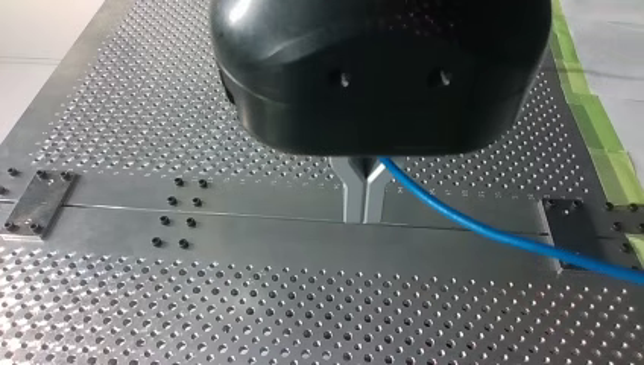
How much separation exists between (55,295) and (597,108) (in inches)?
29.29

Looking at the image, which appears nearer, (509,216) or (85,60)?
(509,216)

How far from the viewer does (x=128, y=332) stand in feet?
1.49

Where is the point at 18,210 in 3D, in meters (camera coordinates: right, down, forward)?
(-0.360, 0.016, 0.541)

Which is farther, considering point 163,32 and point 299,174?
point 163,32

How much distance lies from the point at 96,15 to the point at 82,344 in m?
0.62

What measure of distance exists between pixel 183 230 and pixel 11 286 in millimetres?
181

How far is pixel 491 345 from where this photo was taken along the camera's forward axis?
1.476 feet

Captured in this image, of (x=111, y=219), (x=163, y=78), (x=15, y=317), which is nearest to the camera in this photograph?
(x=15, y=317)

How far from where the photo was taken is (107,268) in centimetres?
49.9

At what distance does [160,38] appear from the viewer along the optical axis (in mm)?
781

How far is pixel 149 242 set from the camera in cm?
52.2

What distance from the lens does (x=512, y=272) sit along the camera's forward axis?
0.50 m

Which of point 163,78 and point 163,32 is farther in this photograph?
point 163,32

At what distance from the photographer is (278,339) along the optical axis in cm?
45.1

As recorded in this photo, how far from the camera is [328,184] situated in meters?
0.58

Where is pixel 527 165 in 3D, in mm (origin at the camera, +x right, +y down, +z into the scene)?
(262, -42, 606)

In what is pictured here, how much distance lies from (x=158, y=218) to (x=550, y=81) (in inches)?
23.92

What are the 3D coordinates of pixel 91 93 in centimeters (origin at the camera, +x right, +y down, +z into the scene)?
(-34.9, -15.3, 68.8)

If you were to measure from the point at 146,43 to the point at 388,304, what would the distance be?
596mm

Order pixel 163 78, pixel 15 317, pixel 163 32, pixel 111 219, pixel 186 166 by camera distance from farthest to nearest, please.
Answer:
pixel 163 32
pixel 163 78
pixel 186 166
pixel 111 219
pixel 15 317

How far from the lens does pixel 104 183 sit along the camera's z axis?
576mm

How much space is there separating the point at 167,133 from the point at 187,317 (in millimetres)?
280
